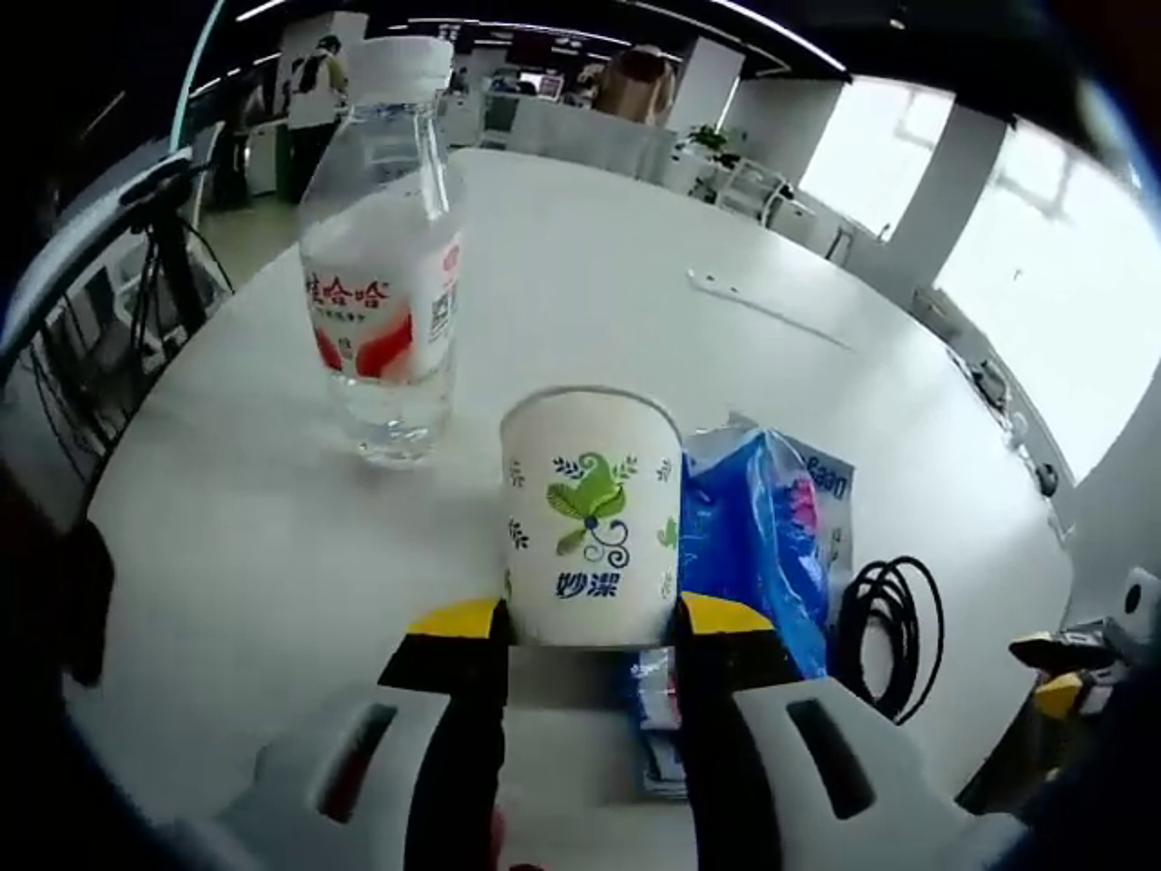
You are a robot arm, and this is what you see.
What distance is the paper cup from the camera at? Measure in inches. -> 4.0 in
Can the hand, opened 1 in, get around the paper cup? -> no
